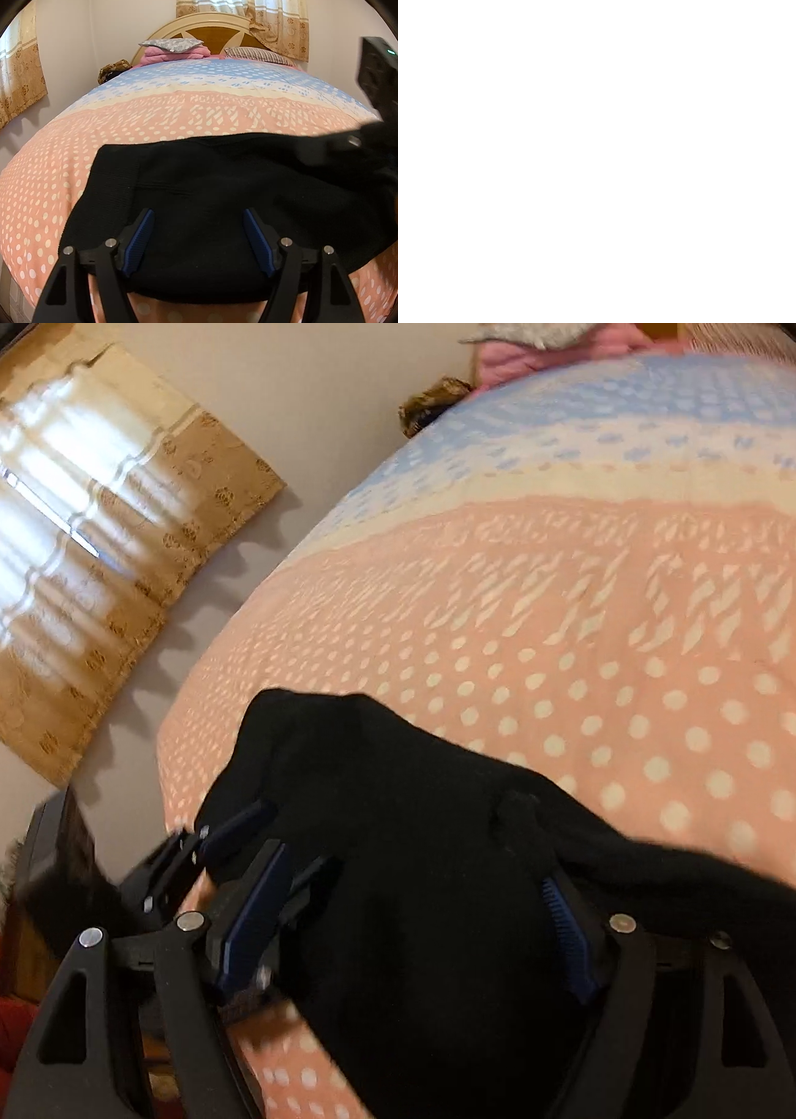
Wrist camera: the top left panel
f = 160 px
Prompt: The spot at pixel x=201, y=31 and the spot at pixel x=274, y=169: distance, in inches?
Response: 67.8 inches.

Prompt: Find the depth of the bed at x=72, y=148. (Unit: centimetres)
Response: 21.3 centimetres.

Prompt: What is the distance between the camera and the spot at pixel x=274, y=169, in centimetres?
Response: 15.2 centimetres.

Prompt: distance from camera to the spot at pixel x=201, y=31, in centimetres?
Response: 124.5 centimetres.

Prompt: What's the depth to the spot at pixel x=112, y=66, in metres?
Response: 1.218 metres.

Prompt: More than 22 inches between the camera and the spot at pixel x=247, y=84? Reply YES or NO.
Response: NO.

